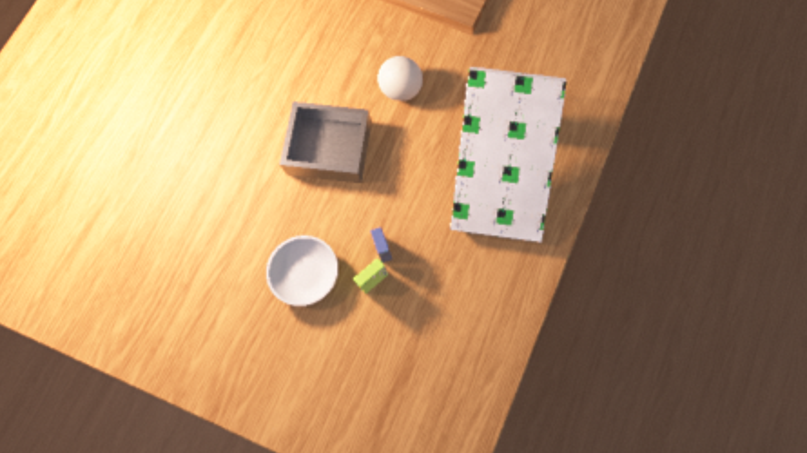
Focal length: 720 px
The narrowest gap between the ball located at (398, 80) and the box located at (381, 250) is 20 cm.
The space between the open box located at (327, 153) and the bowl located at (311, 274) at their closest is 9 cm.
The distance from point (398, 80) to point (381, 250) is 25 cm.
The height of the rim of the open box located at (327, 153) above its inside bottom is 4 cm.
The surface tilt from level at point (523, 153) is 36°.
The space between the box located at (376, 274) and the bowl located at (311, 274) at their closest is 3 cm.
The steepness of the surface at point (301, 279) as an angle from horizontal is 1°.
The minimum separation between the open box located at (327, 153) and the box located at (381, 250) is 9 cm.
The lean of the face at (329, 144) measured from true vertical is 90°.
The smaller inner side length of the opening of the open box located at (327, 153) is 8 cm.
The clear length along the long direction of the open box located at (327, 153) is 10 cm.
